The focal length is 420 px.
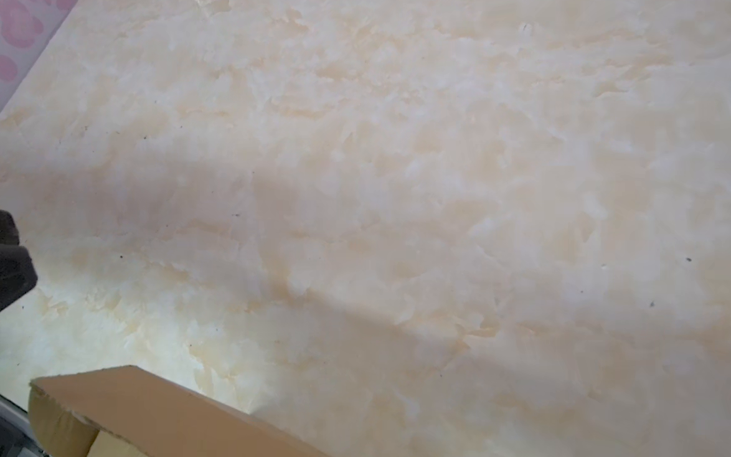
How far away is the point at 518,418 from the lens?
293mm

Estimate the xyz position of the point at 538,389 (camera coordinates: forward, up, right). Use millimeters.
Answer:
(298, -108, 124)

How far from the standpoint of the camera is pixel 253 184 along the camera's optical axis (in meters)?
0.427

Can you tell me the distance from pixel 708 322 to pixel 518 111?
21.4cm

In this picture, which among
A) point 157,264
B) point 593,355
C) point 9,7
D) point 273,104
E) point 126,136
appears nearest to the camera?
point 593,355

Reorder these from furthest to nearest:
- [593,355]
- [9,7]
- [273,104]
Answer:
[9,7]
[273,104]
[593,355]

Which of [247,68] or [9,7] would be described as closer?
[247,68]

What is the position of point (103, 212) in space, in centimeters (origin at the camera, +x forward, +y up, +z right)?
(45.6, 1.5, -29.2)

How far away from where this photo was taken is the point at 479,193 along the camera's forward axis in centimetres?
37.1

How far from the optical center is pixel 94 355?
0.385m

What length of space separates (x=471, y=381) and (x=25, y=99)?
0.664 m

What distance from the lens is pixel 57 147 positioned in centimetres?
51.6

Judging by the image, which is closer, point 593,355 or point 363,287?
point 593,355

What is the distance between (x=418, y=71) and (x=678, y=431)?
0.354 m

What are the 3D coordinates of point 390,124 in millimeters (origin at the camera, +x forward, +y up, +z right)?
(421, 94, 24)

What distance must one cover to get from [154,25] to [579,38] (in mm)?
519

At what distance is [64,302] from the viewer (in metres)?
0.418

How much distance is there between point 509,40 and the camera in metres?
0.432

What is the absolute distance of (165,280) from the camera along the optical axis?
1.319 ft

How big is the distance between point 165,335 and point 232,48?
12.96 inches

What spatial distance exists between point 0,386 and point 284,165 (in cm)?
34.8

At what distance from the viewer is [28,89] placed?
1.895 ft

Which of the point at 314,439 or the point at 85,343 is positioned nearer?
the point at 314,439
